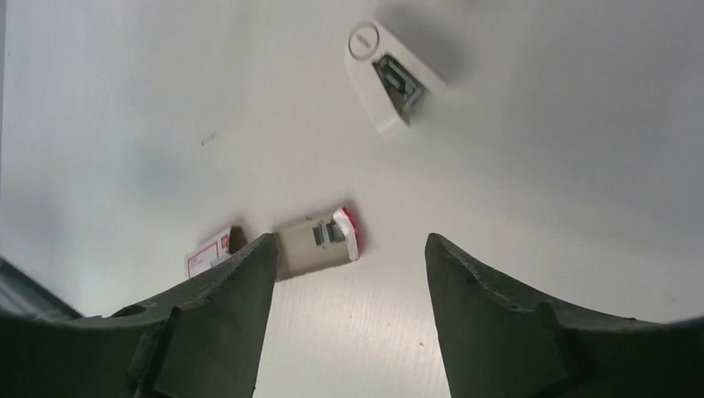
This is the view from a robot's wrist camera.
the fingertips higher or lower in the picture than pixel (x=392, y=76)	lower
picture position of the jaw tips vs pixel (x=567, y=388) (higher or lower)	higher
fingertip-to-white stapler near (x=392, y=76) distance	10.6 centimeters
